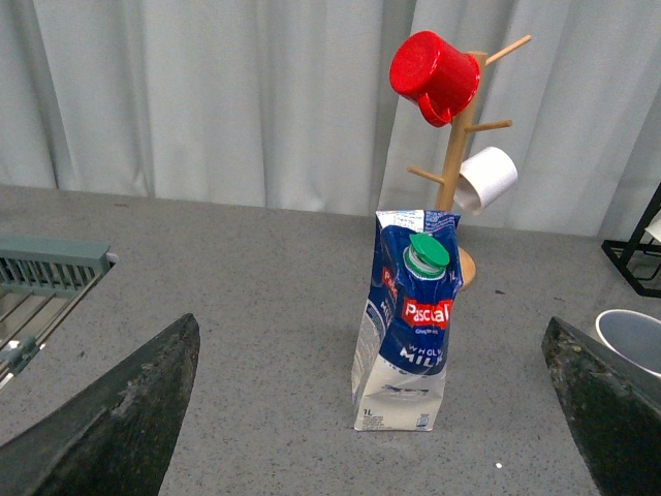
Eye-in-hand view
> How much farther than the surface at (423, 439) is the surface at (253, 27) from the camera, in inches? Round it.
8
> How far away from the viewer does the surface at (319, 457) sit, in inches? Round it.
14
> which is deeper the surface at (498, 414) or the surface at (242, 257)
surface at (242, 257)
